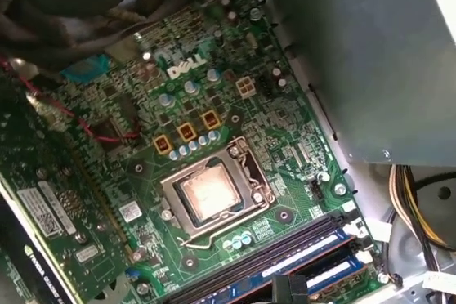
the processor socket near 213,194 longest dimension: 2.8in
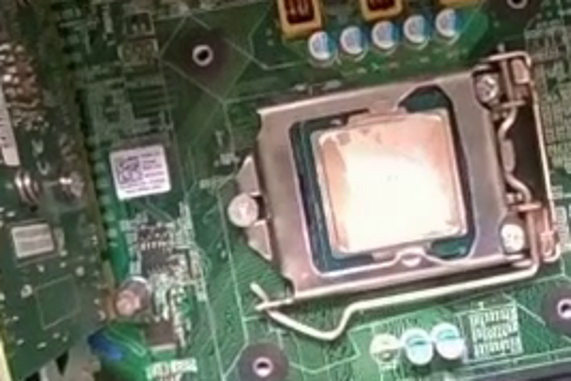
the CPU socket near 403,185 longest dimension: 2.9in
